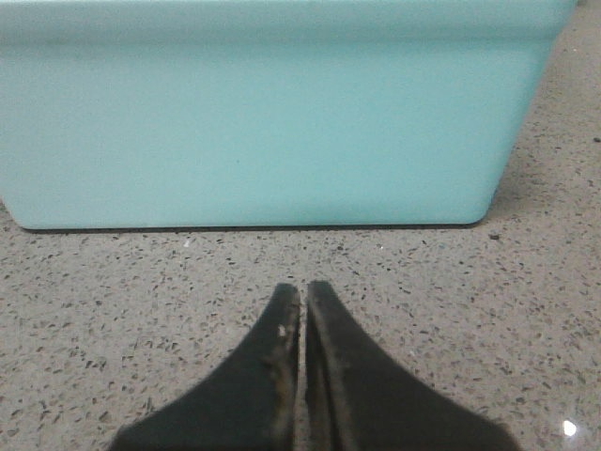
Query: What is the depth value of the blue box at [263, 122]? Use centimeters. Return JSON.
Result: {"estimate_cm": 17.8}
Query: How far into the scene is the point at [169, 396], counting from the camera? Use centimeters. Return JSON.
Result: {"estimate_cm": 15.2}
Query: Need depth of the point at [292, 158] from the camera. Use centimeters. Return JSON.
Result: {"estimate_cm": 18.9}
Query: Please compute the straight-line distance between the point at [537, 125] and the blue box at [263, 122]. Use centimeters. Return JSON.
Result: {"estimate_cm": 21.1}
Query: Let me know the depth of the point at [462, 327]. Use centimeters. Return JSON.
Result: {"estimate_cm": 17.3}
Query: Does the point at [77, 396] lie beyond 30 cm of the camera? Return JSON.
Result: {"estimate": false}
